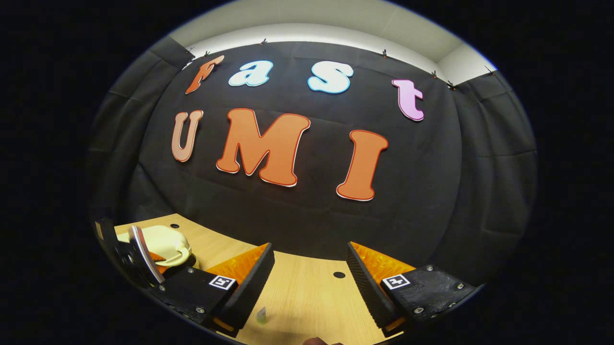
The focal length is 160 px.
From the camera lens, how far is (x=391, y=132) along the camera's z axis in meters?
0.555

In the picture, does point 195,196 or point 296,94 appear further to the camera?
point 195,196

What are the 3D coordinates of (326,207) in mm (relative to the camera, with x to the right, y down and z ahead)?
(69, 135, 596)

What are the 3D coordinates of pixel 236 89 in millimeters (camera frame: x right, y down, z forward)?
(-351, -479, 576)

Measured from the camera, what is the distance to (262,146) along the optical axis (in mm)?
577

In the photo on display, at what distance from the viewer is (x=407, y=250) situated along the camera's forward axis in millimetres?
594

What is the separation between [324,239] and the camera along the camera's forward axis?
2.033ft

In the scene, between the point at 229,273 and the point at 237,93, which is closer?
the point at 229,273

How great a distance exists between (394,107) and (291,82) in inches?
18.39

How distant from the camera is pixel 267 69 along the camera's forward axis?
569 millimetres

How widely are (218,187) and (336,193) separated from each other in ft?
1.674

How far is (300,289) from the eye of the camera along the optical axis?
40.5 cm

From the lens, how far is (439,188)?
1.839 feet

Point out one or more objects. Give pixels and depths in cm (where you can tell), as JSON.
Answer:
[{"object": "tube", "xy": [261, 315]}, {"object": "black cloth wall", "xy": [307, 211], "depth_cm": 60.2}, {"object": "suitcase", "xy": [165, 244]}]

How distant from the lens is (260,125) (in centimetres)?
57.4

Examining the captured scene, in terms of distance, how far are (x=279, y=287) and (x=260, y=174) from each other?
494 millimetres

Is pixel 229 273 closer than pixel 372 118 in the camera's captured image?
Yes

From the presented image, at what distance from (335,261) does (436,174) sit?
0.684 meters
